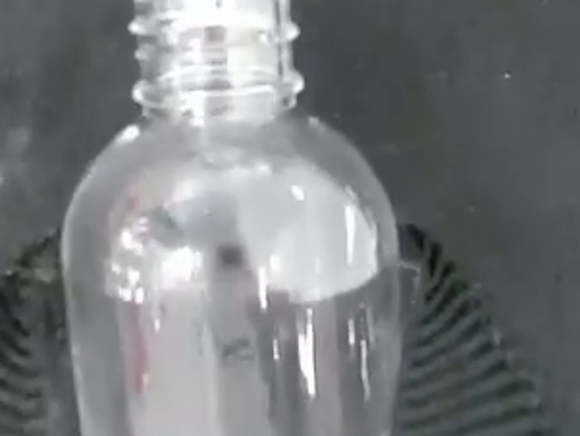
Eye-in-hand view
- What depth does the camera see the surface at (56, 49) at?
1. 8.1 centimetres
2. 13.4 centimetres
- 2.
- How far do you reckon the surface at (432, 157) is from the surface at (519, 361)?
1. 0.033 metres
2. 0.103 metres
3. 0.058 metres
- 3.
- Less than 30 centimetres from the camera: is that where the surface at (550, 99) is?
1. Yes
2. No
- 1.
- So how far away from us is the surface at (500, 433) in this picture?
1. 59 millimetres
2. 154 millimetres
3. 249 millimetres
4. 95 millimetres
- 4.
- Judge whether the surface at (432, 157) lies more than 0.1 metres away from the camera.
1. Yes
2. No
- 1.
